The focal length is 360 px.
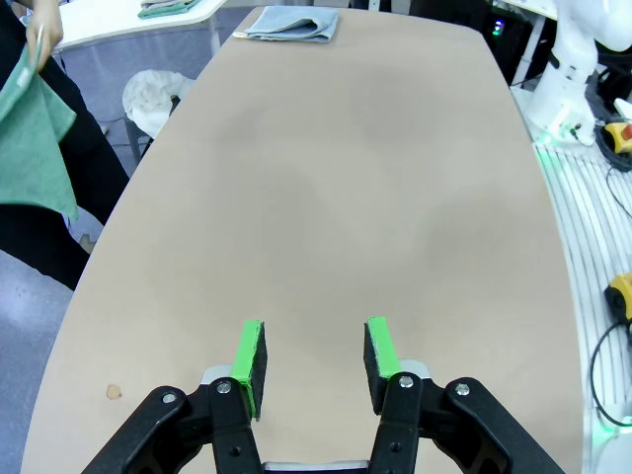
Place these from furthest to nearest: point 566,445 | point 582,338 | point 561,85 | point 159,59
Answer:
point 159,59 > point 561,85 > point 582,338 > point 566,445

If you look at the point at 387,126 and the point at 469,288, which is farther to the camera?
the point at 387,126

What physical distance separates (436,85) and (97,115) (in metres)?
2.290

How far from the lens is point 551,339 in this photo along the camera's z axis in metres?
0.330

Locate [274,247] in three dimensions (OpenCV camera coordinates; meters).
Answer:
(-0.045, 0.004, 0.396)

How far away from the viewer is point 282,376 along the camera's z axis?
319 millimetres

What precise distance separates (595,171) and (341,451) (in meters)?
0.857

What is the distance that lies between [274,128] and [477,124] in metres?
0.328

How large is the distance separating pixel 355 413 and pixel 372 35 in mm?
736

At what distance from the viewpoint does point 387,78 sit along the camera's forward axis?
58.9cm

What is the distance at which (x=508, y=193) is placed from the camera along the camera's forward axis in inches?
17.47

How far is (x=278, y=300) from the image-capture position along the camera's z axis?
36.2 cm

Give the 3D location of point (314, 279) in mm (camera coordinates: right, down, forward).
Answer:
(0, 38, 374)

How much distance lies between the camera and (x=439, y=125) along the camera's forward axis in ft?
1.695

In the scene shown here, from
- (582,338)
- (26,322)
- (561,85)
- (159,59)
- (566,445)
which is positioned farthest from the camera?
(159,59)

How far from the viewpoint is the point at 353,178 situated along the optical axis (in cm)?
45.2

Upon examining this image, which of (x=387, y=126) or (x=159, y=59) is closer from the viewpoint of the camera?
(x=387, y=126)

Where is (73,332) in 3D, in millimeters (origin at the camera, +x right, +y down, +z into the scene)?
(-274, 101, 334)

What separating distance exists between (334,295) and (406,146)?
253 millimetres

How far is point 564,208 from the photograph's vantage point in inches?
23.99

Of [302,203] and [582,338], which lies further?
[582,338]

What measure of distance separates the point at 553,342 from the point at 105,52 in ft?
11.962

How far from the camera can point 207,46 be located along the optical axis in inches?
95.59
